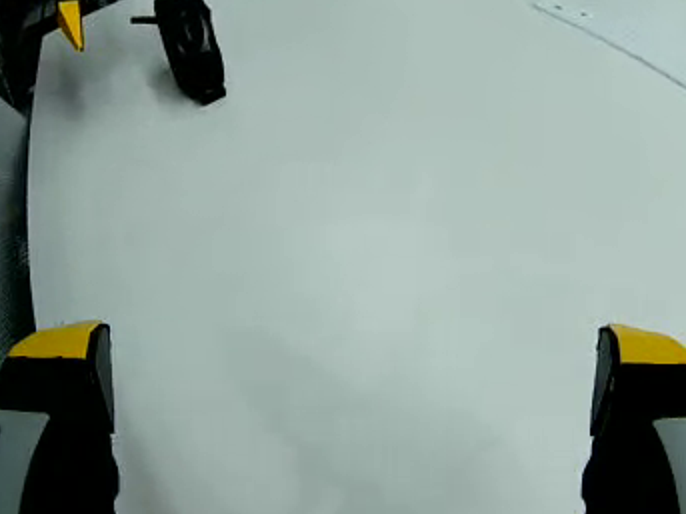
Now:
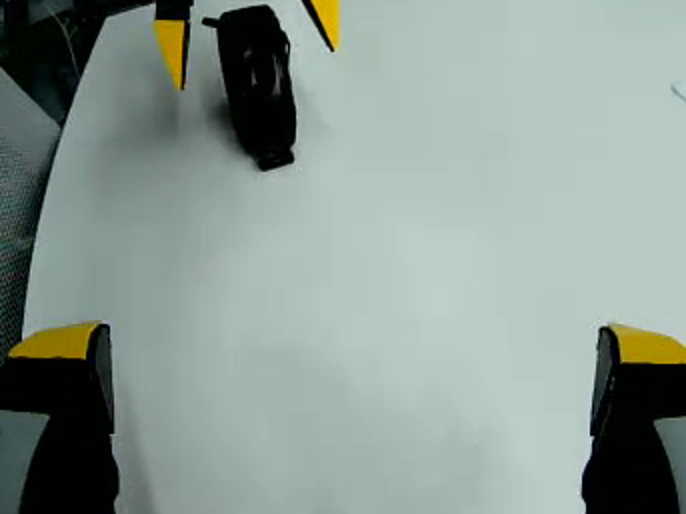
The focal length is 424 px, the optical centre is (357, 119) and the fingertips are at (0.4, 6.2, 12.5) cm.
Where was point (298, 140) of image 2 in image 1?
[228, 80]
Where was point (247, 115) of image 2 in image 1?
[184, 68]
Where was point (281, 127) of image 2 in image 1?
[211, 72]
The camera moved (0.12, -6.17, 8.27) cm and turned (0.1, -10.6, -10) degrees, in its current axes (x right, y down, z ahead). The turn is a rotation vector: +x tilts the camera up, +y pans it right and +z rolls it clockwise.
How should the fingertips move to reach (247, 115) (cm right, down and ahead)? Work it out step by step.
Match in image 1: (184, 68)
Lens distortion: too large to triangulate
Depth ~ 27.7 cm
Right of the camera ~ -7.4 cm
Down from the camera ~ -0.3 cm
Offset = (right, down, depth) - fingertips = (-7.4, -0.3, 27.7) - (0.4, 6.2, 12.5) = (-7.8, -6.5, 15.2) cm
Is that point where the fingertips would close? no
